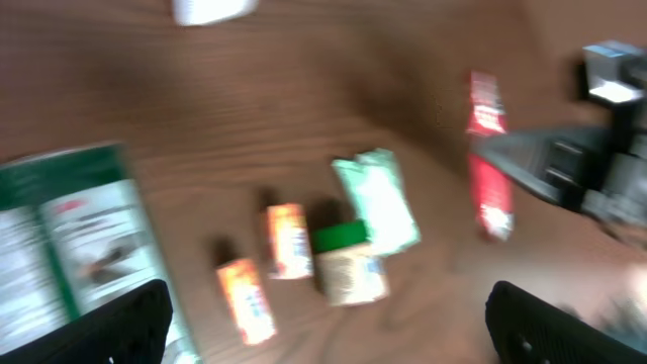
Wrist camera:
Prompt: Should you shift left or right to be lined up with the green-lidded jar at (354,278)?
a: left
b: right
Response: b

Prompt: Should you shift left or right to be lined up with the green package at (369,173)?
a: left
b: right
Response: b

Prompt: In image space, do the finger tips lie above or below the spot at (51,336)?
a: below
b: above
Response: b

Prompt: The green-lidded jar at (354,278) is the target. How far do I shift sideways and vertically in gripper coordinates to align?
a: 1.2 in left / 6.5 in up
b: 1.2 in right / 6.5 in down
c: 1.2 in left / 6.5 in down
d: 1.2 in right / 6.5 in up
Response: b

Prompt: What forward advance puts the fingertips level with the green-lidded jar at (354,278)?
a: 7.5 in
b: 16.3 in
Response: a

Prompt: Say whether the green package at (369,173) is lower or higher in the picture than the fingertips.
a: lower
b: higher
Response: b

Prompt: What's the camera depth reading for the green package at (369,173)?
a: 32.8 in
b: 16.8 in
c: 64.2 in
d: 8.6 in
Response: b

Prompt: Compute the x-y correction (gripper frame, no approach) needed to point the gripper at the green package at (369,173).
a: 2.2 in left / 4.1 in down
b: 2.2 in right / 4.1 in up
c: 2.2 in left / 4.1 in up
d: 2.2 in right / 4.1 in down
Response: d

